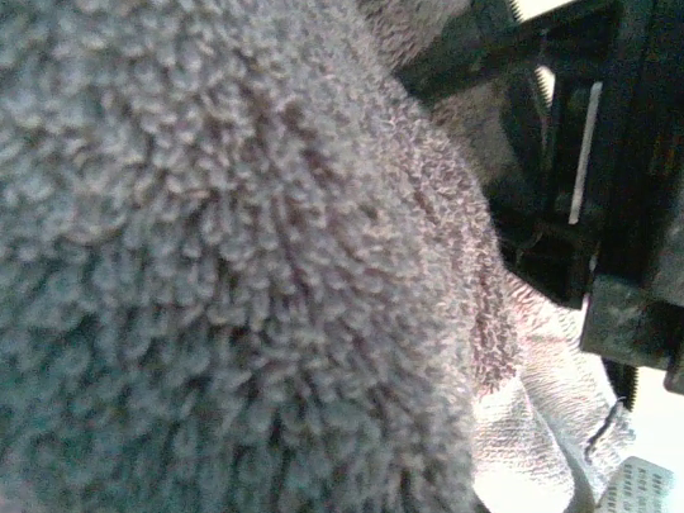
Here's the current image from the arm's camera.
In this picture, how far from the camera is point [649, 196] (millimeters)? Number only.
101
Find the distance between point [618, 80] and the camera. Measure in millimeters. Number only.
94
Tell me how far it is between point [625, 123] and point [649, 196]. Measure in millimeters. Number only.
16
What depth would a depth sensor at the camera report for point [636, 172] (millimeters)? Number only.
101
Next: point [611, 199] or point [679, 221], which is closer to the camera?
point [679, 221]
